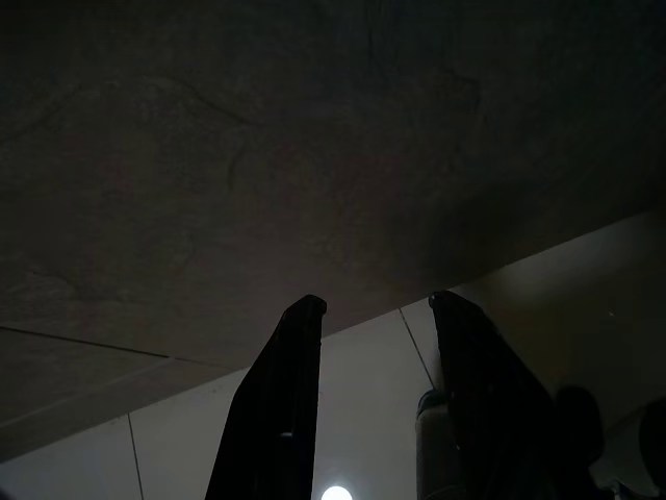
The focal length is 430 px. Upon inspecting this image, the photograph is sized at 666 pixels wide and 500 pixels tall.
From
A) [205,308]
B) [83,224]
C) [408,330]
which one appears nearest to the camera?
[83,224]

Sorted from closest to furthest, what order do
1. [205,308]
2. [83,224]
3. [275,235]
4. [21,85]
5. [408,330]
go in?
[21,85], [83,224], [275,235], [205,308], [408,330]

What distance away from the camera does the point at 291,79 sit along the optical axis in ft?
0.555

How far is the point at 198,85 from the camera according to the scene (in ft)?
0.514

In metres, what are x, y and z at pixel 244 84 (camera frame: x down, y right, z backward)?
(-0.063, -0.035, -0.163)

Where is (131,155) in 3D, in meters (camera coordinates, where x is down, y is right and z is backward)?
(-0.038, -0.085, -0.175)

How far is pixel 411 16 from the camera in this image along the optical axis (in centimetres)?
16.2

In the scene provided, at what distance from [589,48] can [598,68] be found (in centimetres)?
2.7

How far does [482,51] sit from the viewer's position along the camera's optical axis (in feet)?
0.637

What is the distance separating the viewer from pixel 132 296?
29.0cm

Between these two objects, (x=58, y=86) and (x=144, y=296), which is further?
(x=144, y=296)

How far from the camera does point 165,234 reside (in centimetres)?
23.6

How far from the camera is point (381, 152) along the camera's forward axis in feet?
0.785

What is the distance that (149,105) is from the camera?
15.7 cm

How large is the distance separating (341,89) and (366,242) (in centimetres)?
18.6

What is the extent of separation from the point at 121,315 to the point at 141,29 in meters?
0.236

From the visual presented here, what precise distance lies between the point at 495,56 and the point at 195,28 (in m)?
0.139

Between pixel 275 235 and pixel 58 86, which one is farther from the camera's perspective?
pixel 275 235

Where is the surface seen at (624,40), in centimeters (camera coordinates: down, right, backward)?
(-11.3, 15.7, -22.8)

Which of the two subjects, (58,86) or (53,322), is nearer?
(58,86)

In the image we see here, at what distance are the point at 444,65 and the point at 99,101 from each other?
5.69 inches

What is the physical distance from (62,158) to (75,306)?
147 millimetres

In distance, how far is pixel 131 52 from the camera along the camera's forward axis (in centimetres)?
13.7
